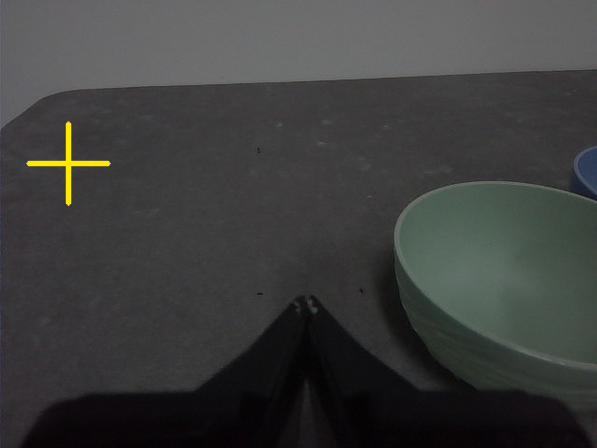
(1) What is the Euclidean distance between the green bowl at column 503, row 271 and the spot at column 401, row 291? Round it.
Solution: It's about 0.11 m.
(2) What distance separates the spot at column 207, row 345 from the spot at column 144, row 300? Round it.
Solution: I'd say 0.07 m.
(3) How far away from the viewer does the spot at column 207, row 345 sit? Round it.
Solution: Maybe 0.27 m.
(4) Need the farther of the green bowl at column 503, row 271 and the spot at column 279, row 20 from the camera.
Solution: I think the spot at column 279, row 20.
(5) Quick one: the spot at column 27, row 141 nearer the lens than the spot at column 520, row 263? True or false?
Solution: false
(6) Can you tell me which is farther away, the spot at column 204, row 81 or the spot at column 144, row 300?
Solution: The farther one is the spot at column 204, row 81.
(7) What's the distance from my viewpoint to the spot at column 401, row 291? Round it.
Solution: It's about 0.23 m away.
